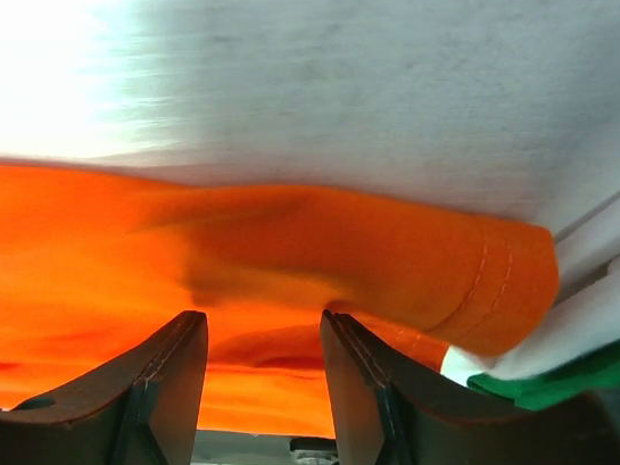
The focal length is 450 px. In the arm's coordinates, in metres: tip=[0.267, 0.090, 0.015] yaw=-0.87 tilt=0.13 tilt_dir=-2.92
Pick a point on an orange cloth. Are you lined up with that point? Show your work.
Orange cloth: pixel (41, 270)
Going straight down, the gripper lands at: (256, 312)
Offset right in the picture ≈ -0.061 m
Offset up in the picture ≈ 0.025 m
Picture right, in the arm's axes = (cos(yaw), sin(yaw)) = (cos(-0.87), sin(-0.87)) = (0.645, -0.764)
Picture up, in the arm's axes = (-sin(yaw), cos(yaw)) = (0.764, 0.645)
Move = offset right * picture right + offset up * picture up = -0.061 * (0.645, -0.764) + 0.025 * (0.764, 0.645) = (-0.020, 0.063) m
Target = tip + move = (0.267, 0.090) + (-0.020, 0.063) = (0.247, 0.153) m
Distance to move = sqrt((-0.020)^2 + 0.063^2) = 0.066 m
Lined up (within 0.02 m)? 0.066 >= 0.02, so no
